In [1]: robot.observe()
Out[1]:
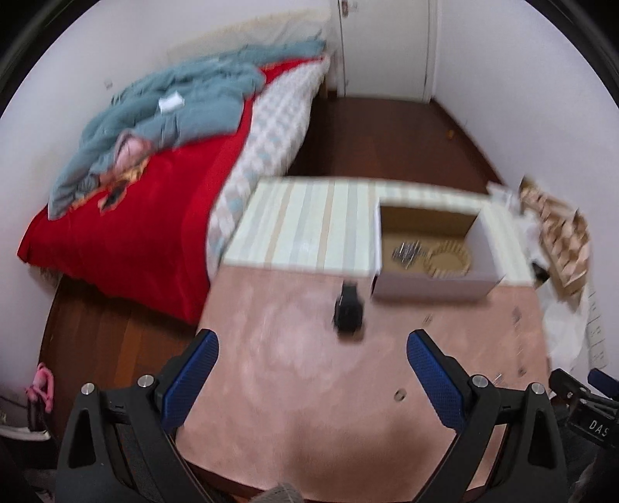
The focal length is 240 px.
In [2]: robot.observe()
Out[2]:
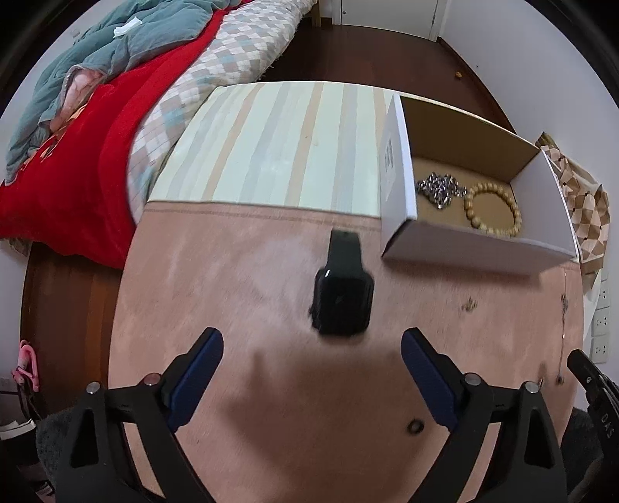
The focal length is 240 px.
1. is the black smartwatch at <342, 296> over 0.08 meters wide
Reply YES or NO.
NO
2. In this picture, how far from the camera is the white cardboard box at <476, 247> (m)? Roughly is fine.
0.13 meters
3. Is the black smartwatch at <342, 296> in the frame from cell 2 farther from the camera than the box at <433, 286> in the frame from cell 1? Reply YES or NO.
NO
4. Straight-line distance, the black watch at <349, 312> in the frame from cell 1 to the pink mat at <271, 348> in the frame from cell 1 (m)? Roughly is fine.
0.12 meters
